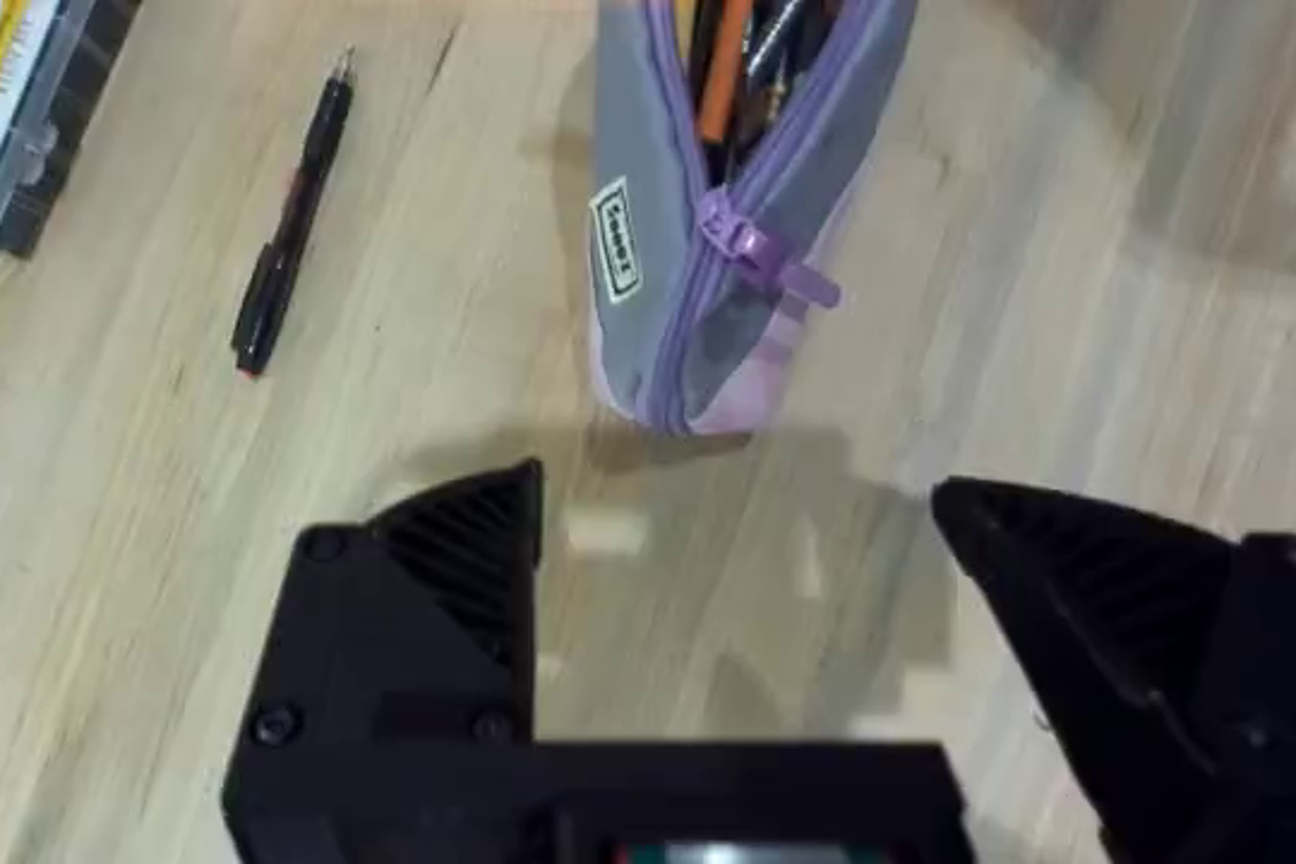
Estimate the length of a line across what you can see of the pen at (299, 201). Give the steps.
Physical span ≈ 14.6 cm
Endpoints: (243, 370), (350, 49)
Span in pixels = sqrt((350 - 243)^2 + (370 - 49)^2) = 338 px
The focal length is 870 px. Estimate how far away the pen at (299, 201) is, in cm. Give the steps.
Depth = focal length * physical span / span in pixels = 870 * 14.6 / 338 = 37.6 cm
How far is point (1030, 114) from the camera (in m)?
0.35
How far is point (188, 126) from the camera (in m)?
0.38
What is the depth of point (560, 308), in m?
0.36
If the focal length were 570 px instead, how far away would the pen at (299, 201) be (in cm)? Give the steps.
Depth = focal length * physical span / span in pixels = 570 * 14.6 / 338 = 24.6 cm
